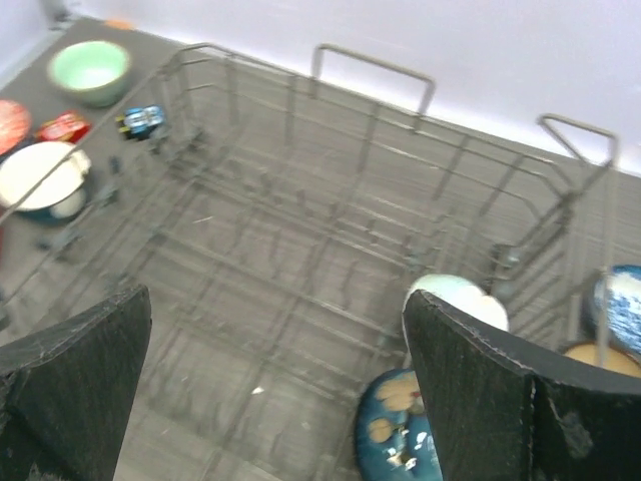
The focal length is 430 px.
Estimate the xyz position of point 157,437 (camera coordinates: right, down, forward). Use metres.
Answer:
(-0.172, 0.208, 0.440)

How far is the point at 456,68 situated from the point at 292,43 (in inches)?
10.54

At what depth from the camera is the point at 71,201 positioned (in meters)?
0.522

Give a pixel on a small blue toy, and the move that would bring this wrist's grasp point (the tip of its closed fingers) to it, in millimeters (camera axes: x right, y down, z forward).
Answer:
(141,118), offset (-260, -207, 498)

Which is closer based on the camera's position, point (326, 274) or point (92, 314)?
point (92, 314)

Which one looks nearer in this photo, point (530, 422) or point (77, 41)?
point (530, 422)

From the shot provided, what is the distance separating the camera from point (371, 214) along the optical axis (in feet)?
2.023

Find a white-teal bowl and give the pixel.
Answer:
(457,299)

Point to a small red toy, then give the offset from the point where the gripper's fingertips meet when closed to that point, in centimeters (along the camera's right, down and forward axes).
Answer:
(64, 126), offset (-37.0, -19.2, 47.3)

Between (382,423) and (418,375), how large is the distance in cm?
24.2

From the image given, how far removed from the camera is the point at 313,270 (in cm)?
56.2

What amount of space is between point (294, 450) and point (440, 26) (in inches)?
23.45

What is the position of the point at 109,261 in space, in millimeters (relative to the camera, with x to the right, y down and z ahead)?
(-273, 27, 538)

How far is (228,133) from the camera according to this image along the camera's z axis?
671 mm

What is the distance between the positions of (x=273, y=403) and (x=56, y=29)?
829 millimetres

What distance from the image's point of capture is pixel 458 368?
10.7cm

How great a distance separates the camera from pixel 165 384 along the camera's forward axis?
46.9cm

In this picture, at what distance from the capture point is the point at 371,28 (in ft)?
2.204

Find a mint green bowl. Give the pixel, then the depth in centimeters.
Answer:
[88, 68], 66.7 centimeters

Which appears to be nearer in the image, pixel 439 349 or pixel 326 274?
pixel 439 349

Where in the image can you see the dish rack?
[375,62]

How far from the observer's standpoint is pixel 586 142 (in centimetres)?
71.4

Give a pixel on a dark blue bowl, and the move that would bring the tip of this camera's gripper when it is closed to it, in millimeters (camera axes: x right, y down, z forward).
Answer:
(389, 431), offset (70, 132, 200)
